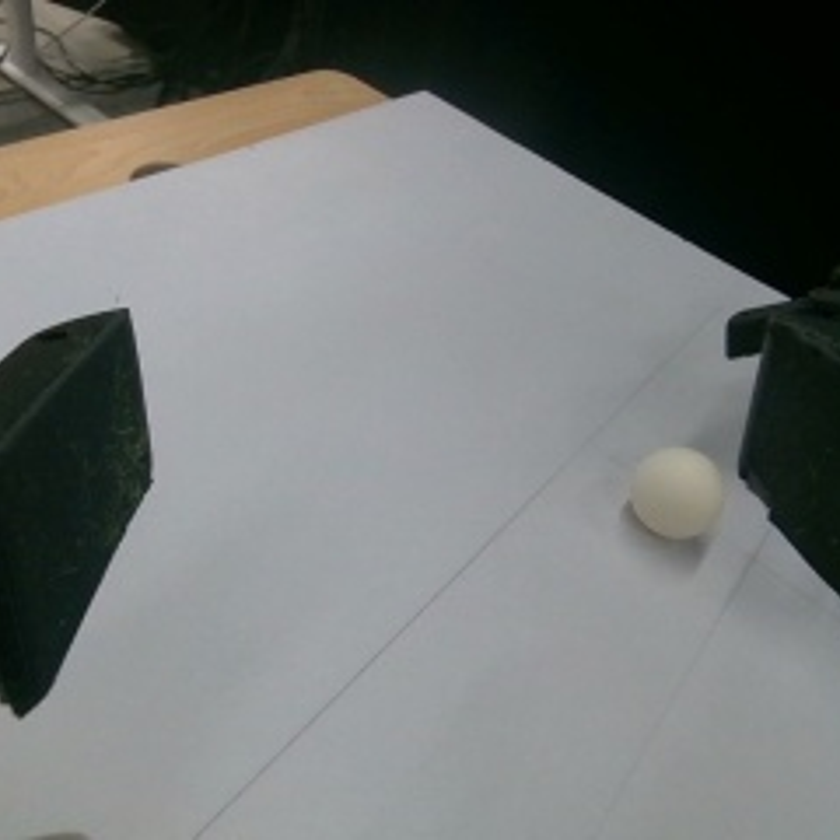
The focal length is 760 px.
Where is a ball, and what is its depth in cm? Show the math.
Pixel: (677, 491)
Endpoints: (628, 493), (726, 493)
Apparent size = 726 - 628 = 98 px
True size ≈ 4.1 cm
Distance = focal length · true size / apparent size = 760 · 4.1 / 98 = 31.8 cm
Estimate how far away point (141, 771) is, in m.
0.230
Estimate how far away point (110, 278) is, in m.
0.385
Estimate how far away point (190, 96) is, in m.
1.974
